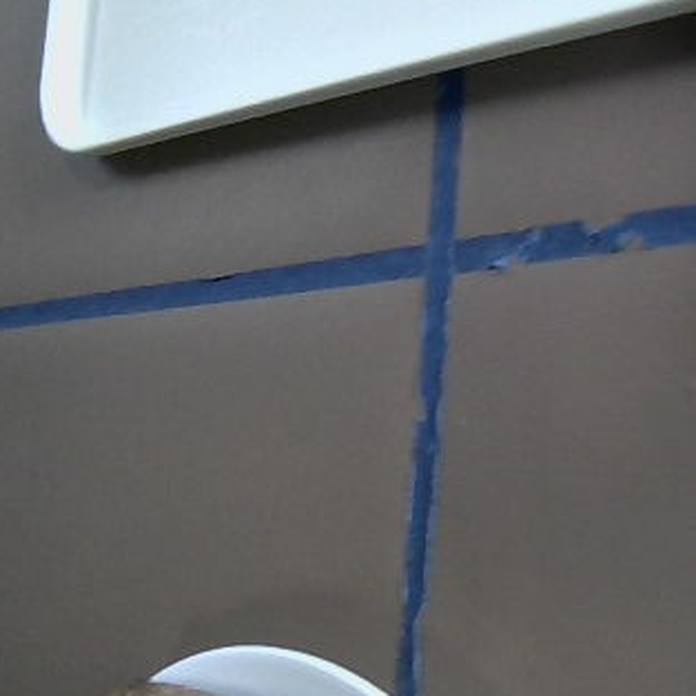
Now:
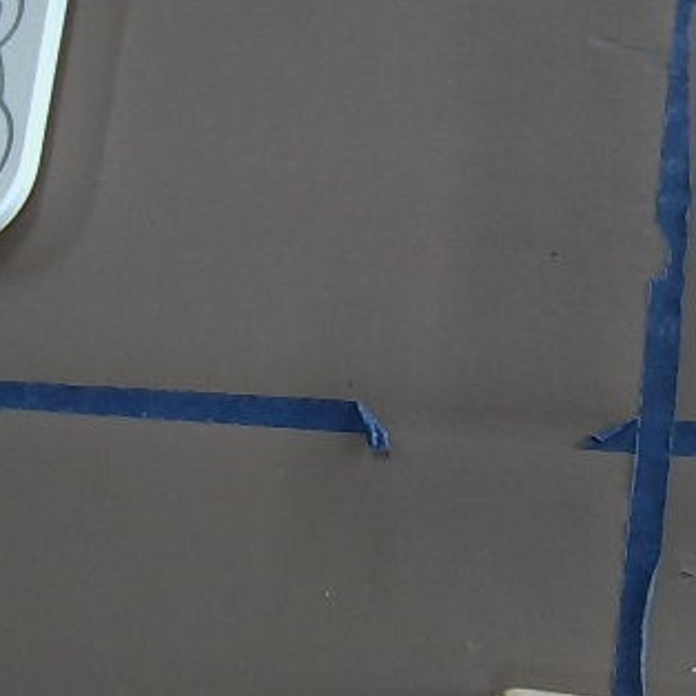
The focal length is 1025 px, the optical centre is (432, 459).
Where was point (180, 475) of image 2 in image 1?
out of view
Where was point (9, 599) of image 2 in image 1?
out of view
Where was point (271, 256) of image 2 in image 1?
out of view
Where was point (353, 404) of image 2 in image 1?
out of view
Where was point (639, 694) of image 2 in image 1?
out of view
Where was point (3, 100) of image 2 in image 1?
out of view
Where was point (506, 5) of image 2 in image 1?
out of view
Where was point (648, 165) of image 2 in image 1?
out of view
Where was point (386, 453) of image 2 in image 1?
out of view
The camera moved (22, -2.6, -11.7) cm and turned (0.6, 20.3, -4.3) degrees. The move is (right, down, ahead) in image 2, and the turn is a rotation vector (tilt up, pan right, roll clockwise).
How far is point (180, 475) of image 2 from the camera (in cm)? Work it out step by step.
Match in image 1: out of view, so can't triangulate
Depth ~ 33.1 cm
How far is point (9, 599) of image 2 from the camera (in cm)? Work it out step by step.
Match in image 1: out of view, so can't triangulate
Depth ~ 34.3 cm
